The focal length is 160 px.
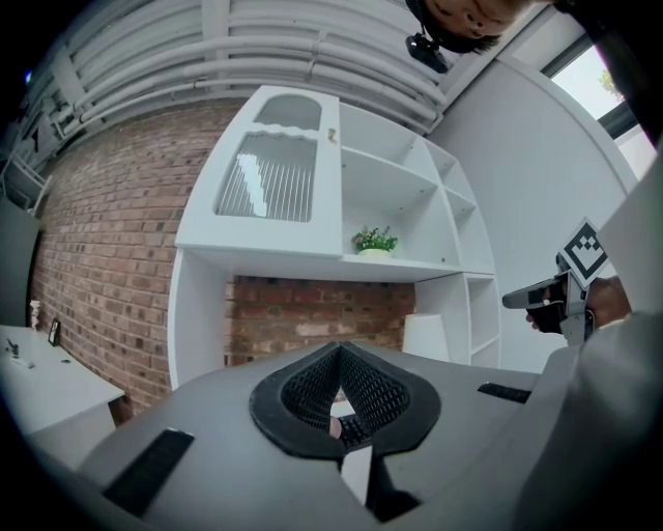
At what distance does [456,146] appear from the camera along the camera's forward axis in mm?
906

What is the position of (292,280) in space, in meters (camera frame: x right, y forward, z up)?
(-0.158, 0.549, -0.059)

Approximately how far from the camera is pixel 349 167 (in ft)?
1.430

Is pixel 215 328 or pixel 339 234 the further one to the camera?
pixel 215 328

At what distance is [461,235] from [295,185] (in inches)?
30.53

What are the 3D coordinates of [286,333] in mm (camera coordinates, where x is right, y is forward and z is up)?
(-172, 500, -239)

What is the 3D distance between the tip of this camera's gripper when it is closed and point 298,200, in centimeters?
25.7

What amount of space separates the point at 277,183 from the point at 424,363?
342mm

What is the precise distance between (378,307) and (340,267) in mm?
375

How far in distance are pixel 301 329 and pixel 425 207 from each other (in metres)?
0.647

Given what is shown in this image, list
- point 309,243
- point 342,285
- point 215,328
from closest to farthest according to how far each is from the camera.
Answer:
1. point 309,243
2. point 215,328
3. point 342,285

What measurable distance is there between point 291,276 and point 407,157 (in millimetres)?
758

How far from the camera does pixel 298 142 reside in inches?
12.59

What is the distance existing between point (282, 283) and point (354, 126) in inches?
27.99

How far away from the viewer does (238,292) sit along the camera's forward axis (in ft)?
1.585

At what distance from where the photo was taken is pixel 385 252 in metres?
0.502

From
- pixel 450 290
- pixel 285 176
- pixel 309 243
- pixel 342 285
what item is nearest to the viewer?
pixel 309 243

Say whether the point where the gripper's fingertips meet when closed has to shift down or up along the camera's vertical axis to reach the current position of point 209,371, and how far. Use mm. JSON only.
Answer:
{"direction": "down", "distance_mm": 204}

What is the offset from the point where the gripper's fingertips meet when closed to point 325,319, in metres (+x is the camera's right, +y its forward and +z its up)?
(-0.047, 0.441, -0.150)

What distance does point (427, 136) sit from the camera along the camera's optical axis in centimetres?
116.1

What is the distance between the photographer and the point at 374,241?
1.674ft

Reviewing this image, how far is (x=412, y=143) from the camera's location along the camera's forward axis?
1.955ft

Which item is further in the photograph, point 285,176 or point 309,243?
point 285,176

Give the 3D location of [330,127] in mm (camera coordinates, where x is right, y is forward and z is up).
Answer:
(-16, 358, 385)

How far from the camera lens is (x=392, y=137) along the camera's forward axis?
58.1 centimetres

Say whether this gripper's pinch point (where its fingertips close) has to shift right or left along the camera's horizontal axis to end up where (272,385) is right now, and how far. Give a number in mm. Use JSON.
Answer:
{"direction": "left", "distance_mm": 34}

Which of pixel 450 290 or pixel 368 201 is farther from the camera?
pixel 368 201
